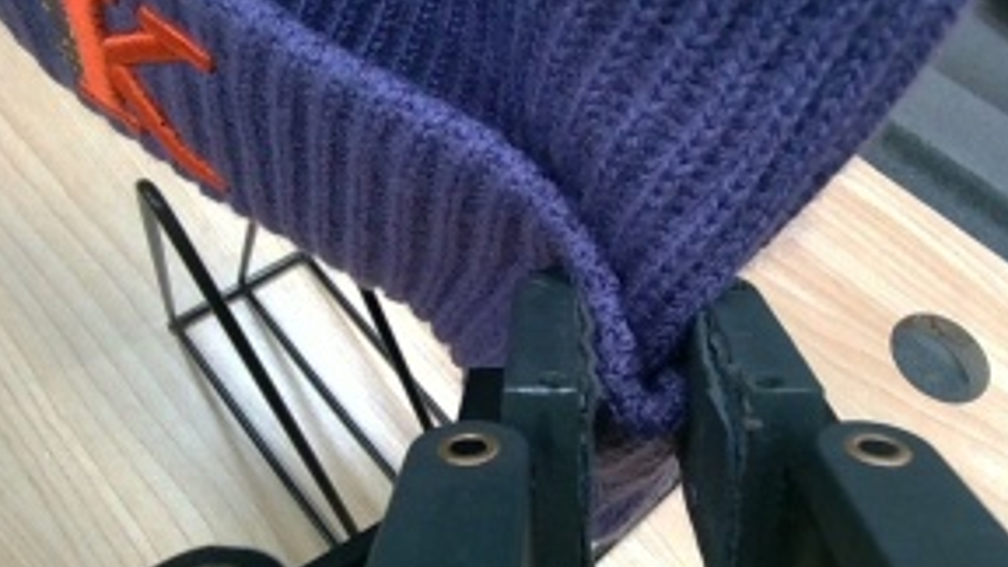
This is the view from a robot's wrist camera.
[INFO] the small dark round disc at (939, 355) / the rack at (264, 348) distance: 31.7 centimetres.
